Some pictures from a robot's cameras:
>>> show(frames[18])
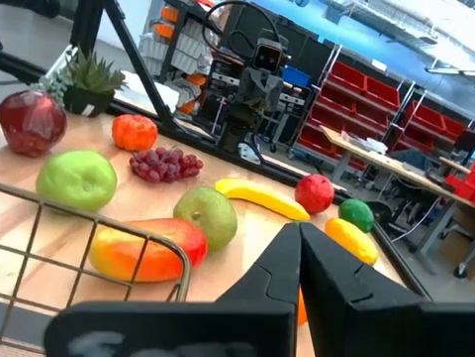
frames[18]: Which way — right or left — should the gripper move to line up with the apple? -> Left
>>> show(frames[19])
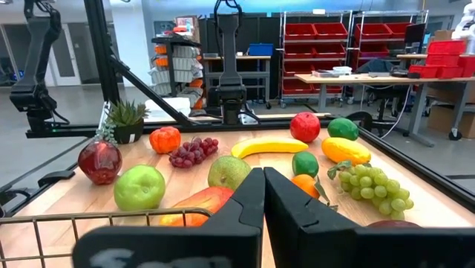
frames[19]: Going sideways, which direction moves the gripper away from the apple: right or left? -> Right
